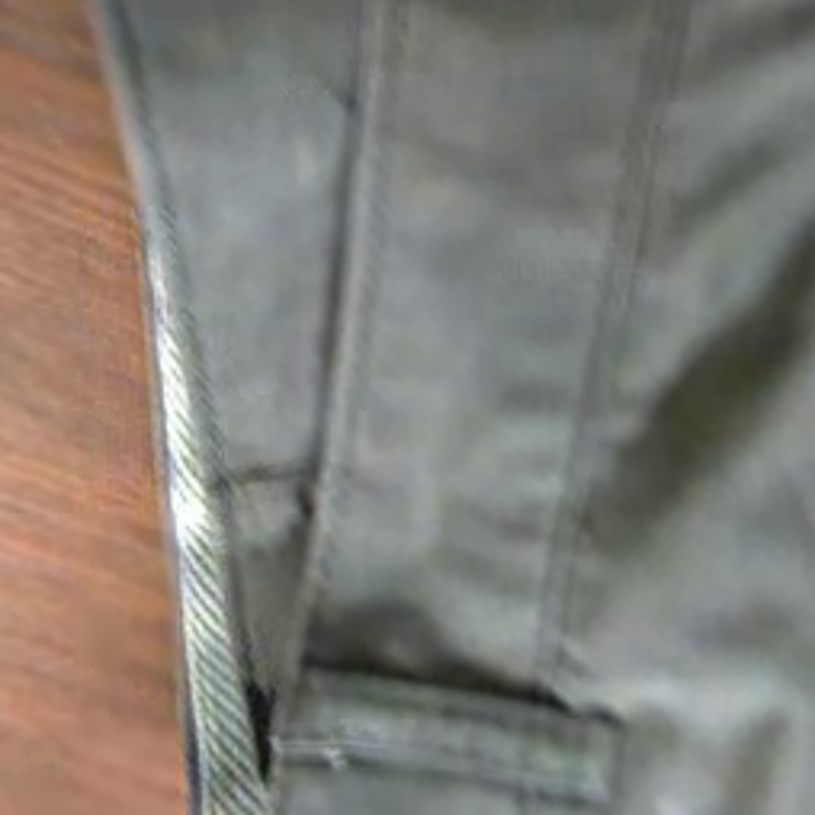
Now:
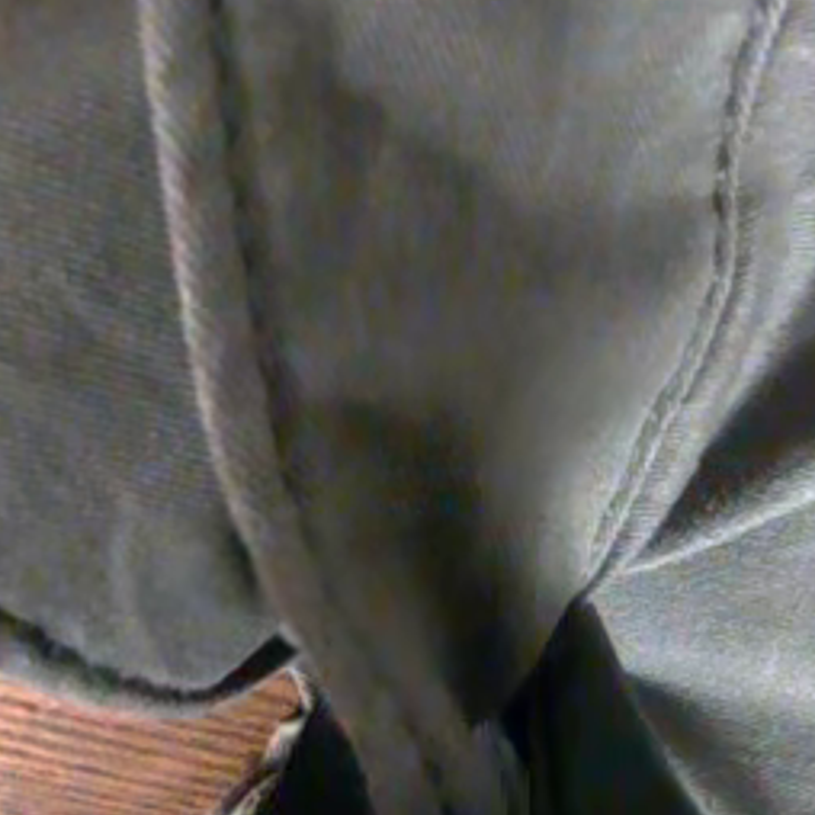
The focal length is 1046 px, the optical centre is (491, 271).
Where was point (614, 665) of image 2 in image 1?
on the gripper
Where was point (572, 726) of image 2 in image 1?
on the gripper
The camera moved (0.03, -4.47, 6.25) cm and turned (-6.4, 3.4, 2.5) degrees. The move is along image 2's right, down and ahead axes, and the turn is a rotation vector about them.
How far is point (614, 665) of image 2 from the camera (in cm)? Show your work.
In image 1: it moves with the camera, so can't triangulate
Depth by eye ≈ 7.6 cm
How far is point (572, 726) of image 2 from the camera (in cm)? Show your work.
In image 1: it moves with the camera, so can't triangulate
Depth by eye ≈ 6.7 cm
